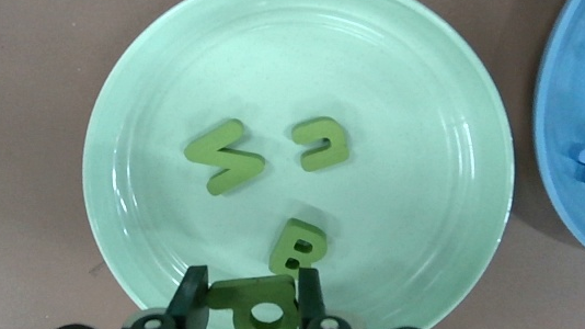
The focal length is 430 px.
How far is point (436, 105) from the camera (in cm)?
19.9
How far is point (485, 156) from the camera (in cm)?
19.5
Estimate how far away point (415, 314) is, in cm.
22.3
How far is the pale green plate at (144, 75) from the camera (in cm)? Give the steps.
Actual size ≈ 19.0 cm
Edge pixels: (90, 121), (513, 176)
Apparent size = √((513 − 90)² + (176 − 121)²) = 427 px
Depth = focal length × actual size / apparent size = 430 × 19.0 / 427 = 19.1 cm
